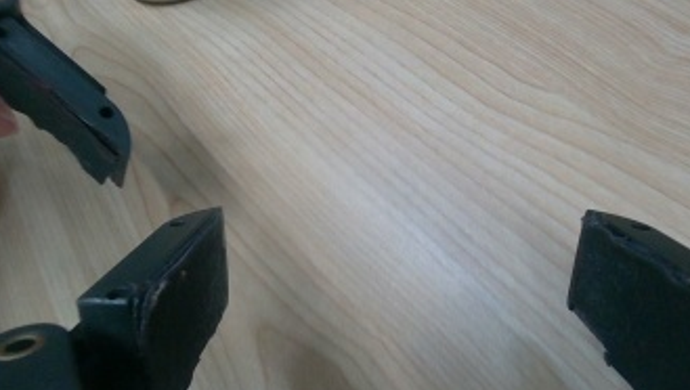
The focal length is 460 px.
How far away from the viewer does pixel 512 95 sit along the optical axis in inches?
6.59

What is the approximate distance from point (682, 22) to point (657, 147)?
0.073 metres

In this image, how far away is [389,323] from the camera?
121 millimetres

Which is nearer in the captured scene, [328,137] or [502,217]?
[502,217]

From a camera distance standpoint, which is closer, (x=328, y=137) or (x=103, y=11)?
(x=328, y=137)

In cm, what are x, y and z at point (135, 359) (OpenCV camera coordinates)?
(-2.8, 2.2, 6.0)

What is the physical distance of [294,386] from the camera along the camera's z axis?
114mm

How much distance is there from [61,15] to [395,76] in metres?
0.179

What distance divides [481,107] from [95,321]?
0.467 ft

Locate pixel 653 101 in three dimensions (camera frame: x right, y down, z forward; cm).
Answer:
(10.8, -3.3, 15.8)

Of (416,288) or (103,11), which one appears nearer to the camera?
(416,288)

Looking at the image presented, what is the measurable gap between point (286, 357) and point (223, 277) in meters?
0.039

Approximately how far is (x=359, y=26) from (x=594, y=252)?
0.150 m

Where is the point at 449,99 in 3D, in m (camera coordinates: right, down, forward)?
(0.039, -0.035, 0.170)

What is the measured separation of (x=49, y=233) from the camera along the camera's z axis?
15.3 centimetres

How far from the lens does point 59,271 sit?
14.3 cm

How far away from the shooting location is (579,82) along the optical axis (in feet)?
0.549

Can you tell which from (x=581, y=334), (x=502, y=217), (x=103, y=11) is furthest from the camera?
(x=103, y=11)

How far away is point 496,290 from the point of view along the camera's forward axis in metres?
0.123

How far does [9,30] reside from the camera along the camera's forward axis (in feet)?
0.358

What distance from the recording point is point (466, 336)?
117 millimetres

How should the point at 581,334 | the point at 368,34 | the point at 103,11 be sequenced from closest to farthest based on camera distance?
the point at 581,334, the point at 368,34, the point at 103,11
